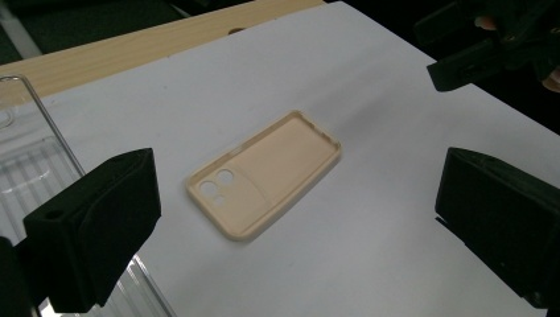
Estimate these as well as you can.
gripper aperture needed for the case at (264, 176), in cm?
8.3 cm
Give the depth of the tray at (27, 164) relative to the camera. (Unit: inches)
10.0 in
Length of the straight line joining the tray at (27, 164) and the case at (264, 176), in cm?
21.6 cm
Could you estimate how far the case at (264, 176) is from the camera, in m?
0.300 m
